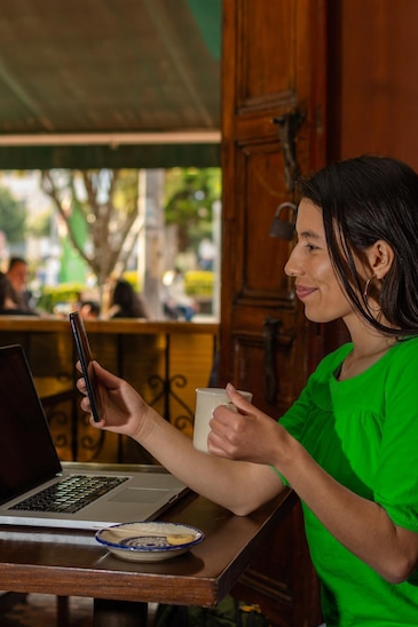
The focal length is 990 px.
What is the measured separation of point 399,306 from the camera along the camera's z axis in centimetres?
166

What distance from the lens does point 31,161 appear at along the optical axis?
347 inches

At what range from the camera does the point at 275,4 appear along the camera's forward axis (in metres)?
3.70

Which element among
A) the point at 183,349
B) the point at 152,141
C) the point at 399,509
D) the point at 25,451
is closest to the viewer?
the point at 399,509

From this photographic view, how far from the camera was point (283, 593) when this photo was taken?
3.71m

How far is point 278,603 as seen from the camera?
3.73 metres

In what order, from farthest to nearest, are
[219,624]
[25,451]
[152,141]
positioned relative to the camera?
[152,141] → [219,624] → [25,451]

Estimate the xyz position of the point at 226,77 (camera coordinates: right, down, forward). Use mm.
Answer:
(68, -935, 3891)

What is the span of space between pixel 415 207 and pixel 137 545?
714mm

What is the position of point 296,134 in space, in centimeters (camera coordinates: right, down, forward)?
(31, -64, 349)

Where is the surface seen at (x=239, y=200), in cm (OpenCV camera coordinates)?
(12, -44, 386)

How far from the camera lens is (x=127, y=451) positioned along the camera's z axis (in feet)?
19.1

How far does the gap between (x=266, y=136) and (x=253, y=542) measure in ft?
7.30

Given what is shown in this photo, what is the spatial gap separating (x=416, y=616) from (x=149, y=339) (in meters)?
4.38

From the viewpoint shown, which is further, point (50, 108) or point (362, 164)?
point (50, 108)

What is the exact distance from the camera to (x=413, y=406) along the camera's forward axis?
4.91ft

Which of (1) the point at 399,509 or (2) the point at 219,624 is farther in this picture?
(2) the point at 219,624

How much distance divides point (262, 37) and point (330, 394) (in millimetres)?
2267

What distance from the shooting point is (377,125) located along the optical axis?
363cm

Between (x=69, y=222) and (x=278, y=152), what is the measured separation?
10953 mm

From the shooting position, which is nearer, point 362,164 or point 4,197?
point 362,164

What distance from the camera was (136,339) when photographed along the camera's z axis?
5904mm

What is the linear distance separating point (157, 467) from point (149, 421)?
454 mm
